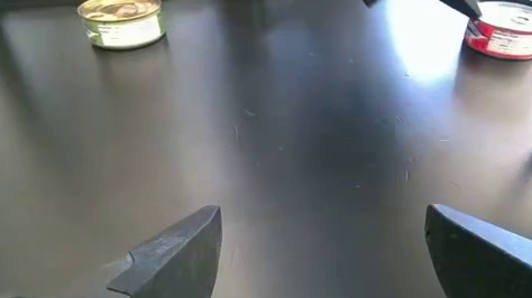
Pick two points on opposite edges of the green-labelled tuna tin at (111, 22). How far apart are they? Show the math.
Actual size ≈ 7.6 cm
Edges: (85, 26), (160, 16)
Size in the image = √((160 - 85)² + (26 - 16)²) = 76 px
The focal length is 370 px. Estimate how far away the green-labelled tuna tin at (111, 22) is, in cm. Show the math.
Distance from the camera = focal length × actual size / size in the image = 370 × 7.6 / 76 = 37.0 cm
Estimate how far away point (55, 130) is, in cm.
28.8
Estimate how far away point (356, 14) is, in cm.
49.6
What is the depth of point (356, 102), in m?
0.327
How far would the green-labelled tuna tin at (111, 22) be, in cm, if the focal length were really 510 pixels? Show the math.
Distance from the camera = focal length × actual size / size in the image = 510 × 7.6 / 76 = 51.0 cm
